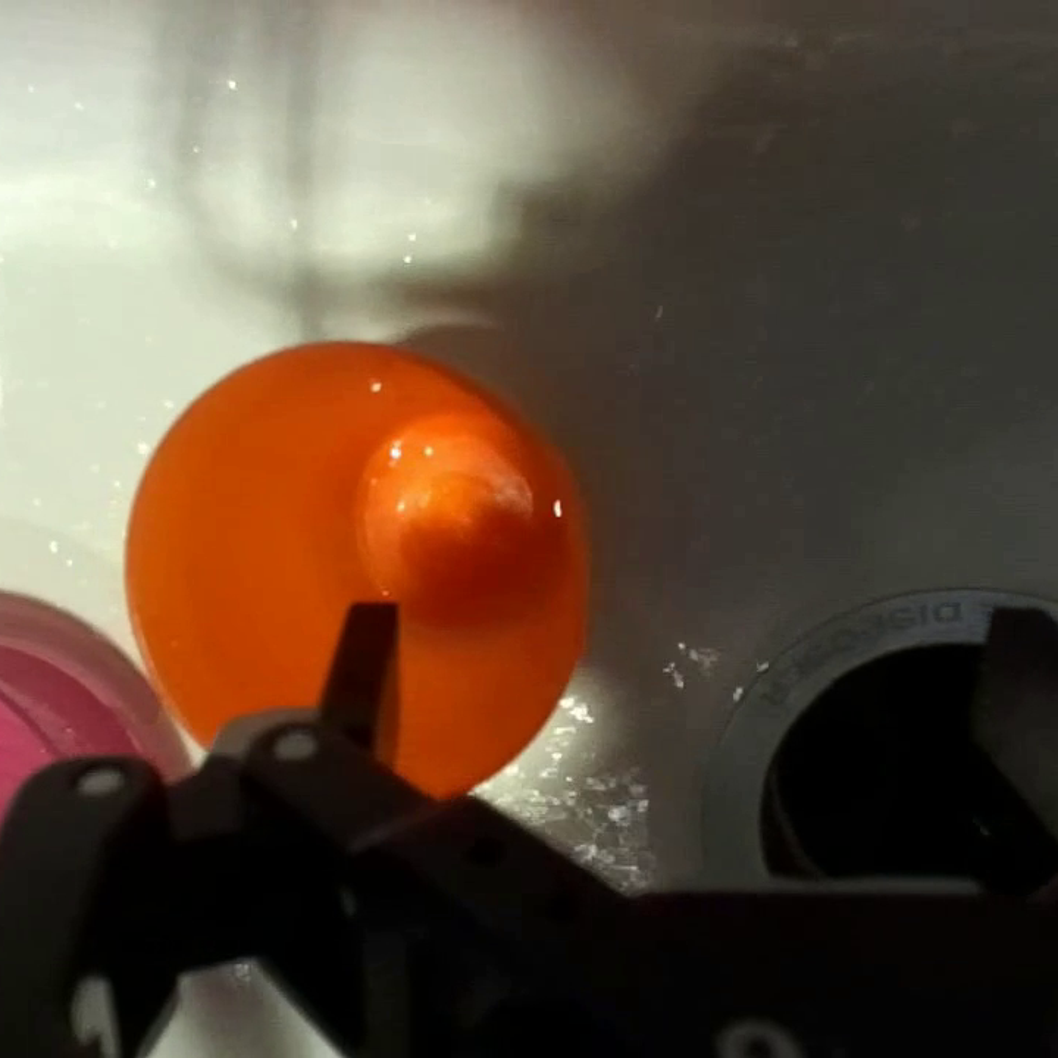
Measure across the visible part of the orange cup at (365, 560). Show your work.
Real size ≈ 7.7 cm
Endpoints: (134, 509), (585, 609)
Size in the image = √((585 − 134)² + (609 − 509)²) = 462 px
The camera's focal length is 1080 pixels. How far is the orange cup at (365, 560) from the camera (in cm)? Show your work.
Distance = focal length × real size ÷ size in the image = 1080 × 7.7 ÷ 462 = 18.0 cm
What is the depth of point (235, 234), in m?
0.257
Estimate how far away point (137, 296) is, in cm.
26.3
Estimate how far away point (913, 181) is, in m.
0.227
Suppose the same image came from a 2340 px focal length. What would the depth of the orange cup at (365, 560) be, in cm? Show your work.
Distance = focal length × real size ÷ size in the image = 2340 × 7.7 ÷ 462 = 39.0 cm
